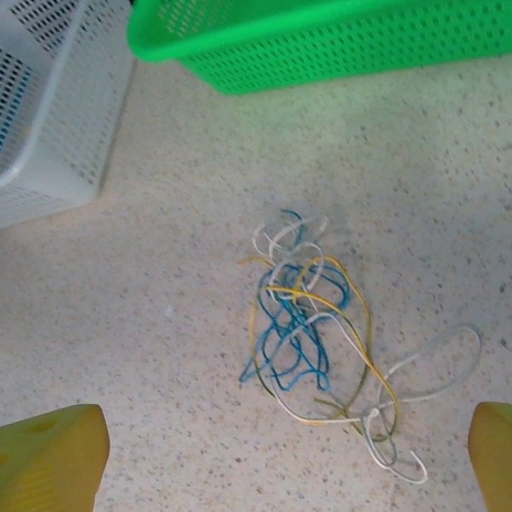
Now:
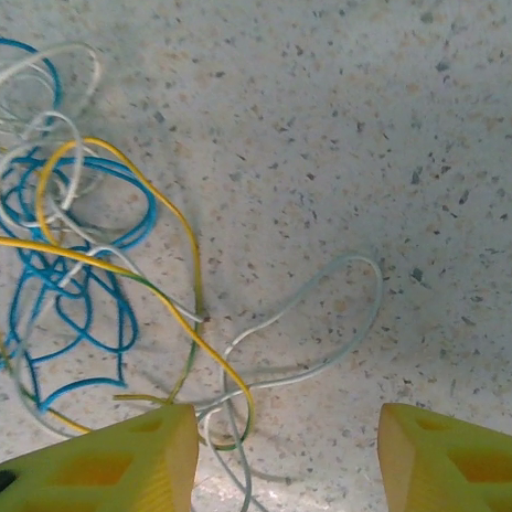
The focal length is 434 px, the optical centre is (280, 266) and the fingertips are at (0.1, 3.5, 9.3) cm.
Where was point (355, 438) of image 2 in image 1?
[463, 441]
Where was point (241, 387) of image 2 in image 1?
[392, 399]
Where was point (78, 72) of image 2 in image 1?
[310, 226]
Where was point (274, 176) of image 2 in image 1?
[418, 284]
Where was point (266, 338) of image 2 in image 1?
[408, 375]
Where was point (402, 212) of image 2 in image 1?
[494, 307]
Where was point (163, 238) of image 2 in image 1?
[350, 315]
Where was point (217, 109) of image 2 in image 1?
[387, 248]
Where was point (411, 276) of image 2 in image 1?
[499, 343]
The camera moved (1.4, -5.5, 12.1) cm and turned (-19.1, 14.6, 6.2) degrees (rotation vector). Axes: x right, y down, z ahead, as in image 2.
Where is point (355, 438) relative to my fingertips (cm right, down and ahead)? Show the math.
Match in image 1: (463, 441)
Lens distortion: small
Without the rotation = (463, 441) rotated by (19.1, -14.6, -6.2) degrees = (343, 269)
Disparity in y = 269 - 438 = -169 px
Pixels from centre = 269 - 266 = 3 px
Depth = (focal length × move down - pixels from centre × move ahead) / disparity = (434 × (-5.5) - 3 × 12.1) / (-169) = (-2387 - 36.3) / (-169) = -2423.3 / (-169) = 14.3 cm
Right of the camera = (x - centre x) × depth / focal length = (355 - 280) × 14.3 / 434 = 2.5 cm
Down from the camera = (y - centre y) × depth / focal length = (438 - 266) × 14.3 / 434 = 5.7 cm
From the fingertips = (right, down, depth) - fingertips = (2.5, 5.7, 14.3) - (0.1, 3.5, 9.3) = (2.4, 2.2, 5.0) cm
Between the fingers? no
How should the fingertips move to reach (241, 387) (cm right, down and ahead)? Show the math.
Match in image 1: (392, 399)
Lens distortion: small
Without the rotation = (392, 399) rotated by (19.1, -14.6, -6.2) degrees = (281, 242)
Disparity in y = 242 - 387 = -145 px
Pixels from centre = 242 - 266 = -24 px
Depth = (focal length × move down - pixels from centre × move ahead) / disparity = (434 × (-5.5) - (-24) × 12.1) / (-145) = (-2387 - (-290.4)) / (-145) = -2096.6 / (-145) = 14.5 cm
Right of the camera = (x - centre x) × depth / focal length = (241 - 280) × 14.5 / 434 = -1.3 cm
Down from the camera = (y - centre y) × depth / focal length = (387 - 266) × 14.5 / 434 = 4.0 cm
From the fingertips = (right, down, depth) - fingertips = (-1.3, 4.0, 14.5) - (0.1, 3.5, 9.3) = (-1.4, 0.5, 5.2) cm
Between the fingers? no
